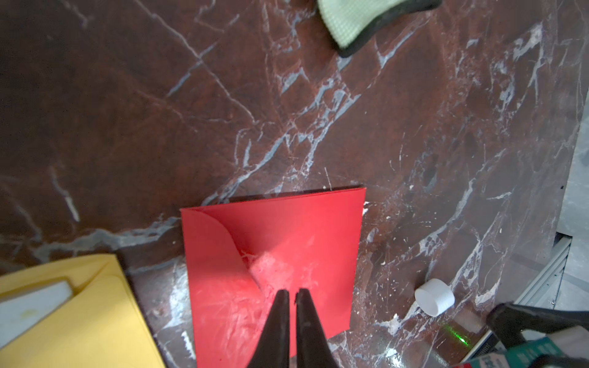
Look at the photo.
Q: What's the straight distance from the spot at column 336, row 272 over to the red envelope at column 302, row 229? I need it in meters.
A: 0.045 m
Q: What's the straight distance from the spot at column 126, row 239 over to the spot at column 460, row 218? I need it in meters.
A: 0.268 m
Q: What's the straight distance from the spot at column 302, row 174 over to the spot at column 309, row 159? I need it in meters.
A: 0.009 m
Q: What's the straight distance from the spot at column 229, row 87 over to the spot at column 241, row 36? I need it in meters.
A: 0.021 m
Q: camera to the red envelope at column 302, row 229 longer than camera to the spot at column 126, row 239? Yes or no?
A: Yes
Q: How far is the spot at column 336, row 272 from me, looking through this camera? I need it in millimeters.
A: 144 mm
